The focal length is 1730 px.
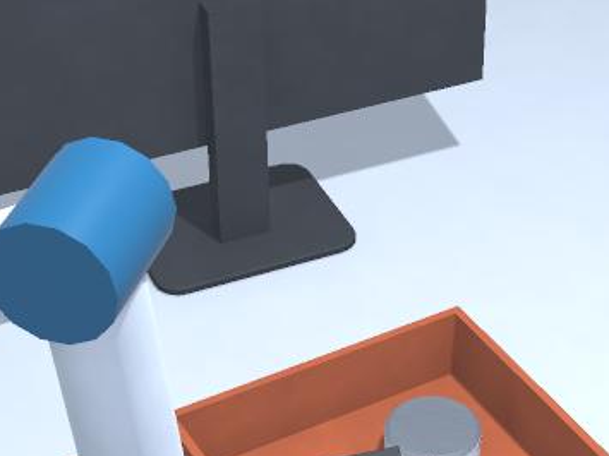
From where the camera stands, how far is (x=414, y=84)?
1.816 m

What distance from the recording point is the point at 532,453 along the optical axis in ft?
5.037

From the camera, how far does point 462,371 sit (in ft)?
5.287

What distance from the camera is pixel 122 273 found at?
765mm

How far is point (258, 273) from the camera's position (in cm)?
176.2

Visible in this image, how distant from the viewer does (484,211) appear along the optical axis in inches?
72.86

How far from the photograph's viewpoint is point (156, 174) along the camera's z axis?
804mm

